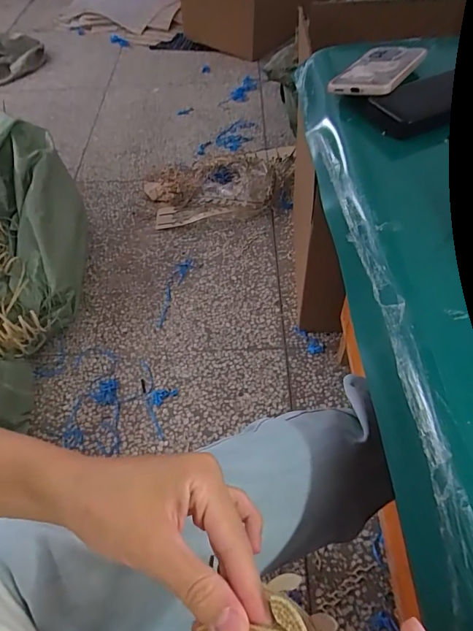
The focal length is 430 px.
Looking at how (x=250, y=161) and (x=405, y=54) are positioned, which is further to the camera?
(x=250, y=161)

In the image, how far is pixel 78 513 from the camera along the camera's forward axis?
21.2 centimetres

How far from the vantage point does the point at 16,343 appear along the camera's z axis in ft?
3.746

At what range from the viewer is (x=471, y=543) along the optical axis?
24.6cm

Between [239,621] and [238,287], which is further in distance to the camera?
[238,287]

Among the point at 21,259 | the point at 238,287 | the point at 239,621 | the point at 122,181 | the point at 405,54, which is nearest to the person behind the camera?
the point at 239,621

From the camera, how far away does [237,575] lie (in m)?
0.197

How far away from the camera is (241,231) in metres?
1.553

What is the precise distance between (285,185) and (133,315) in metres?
0.784

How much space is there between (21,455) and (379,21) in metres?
1.343

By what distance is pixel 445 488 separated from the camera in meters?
0.266

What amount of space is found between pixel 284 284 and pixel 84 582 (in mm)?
1117

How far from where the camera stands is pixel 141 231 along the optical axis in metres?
1.582

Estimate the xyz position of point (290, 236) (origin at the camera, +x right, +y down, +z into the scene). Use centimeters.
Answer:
(19.2, -28.4, 153.2)

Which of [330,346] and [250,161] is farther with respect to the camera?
[250,161]

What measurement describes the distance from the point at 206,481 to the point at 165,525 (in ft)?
0.089

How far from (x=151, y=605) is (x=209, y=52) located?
100.63 inches

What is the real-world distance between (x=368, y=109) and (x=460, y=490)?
1.411 feet

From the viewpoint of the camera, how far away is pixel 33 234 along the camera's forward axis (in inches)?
50.09

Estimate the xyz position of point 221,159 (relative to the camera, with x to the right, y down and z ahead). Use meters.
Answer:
(-0.063, -0.653, 1.789)

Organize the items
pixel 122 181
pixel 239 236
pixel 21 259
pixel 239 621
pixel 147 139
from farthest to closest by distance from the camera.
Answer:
pixel 147 139, pixel 122 181, pixel 239 236, pixel 21 259, pixel 239 621

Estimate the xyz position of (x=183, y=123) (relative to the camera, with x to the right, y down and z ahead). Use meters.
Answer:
(-0.258, -0.937, 2.079)

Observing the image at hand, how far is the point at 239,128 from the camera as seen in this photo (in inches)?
76.71
